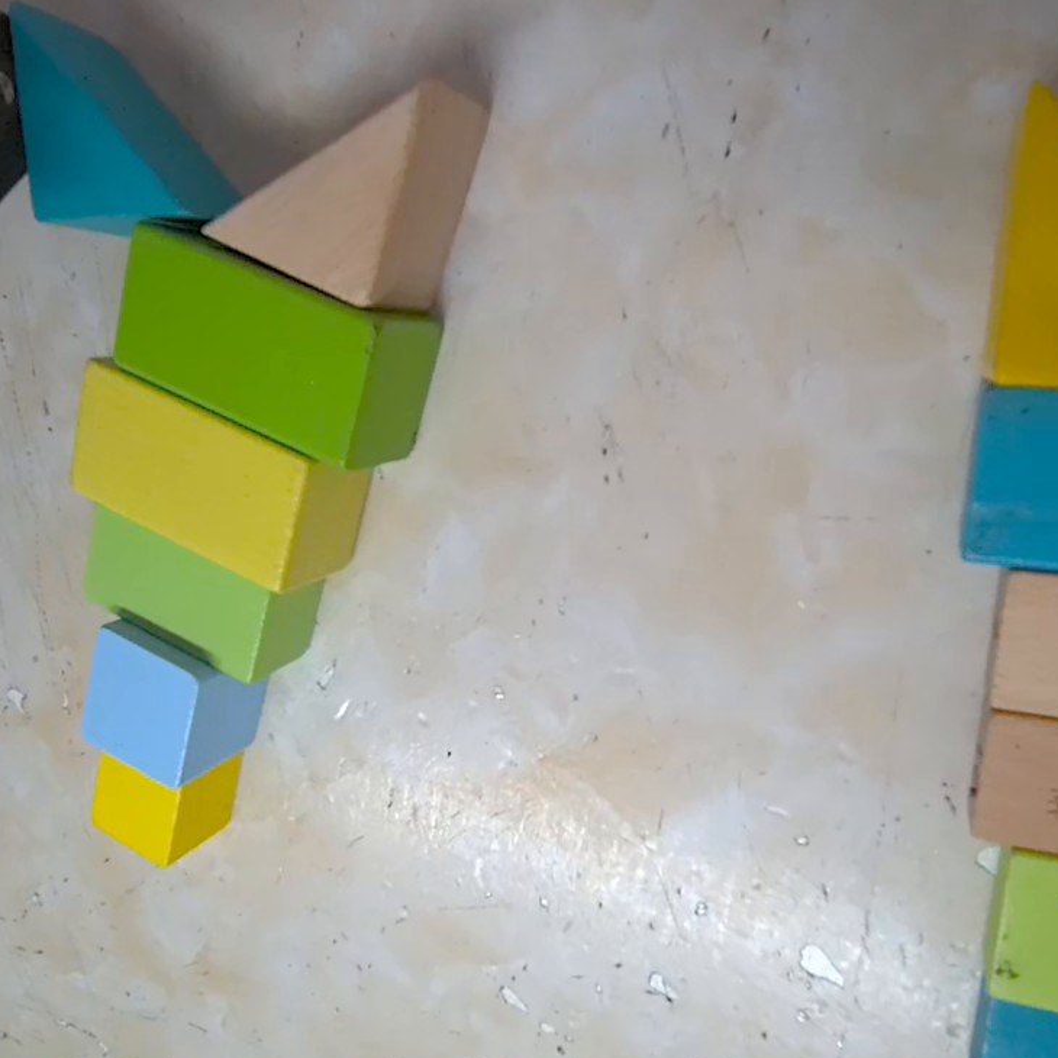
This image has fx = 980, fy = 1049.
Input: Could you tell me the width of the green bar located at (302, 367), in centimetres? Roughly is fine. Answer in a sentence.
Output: The green bar located at (302, 367) is roughly 3 centimetres across.
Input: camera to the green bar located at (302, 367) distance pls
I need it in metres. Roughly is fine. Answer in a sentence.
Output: From where the picture was taken, the green bar located at (302, 367) is about 0.20 metres away.
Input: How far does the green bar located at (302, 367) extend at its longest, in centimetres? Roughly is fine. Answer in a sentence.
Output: Physically, the green bar located at (302, 367) is about 7 centimetres in length.
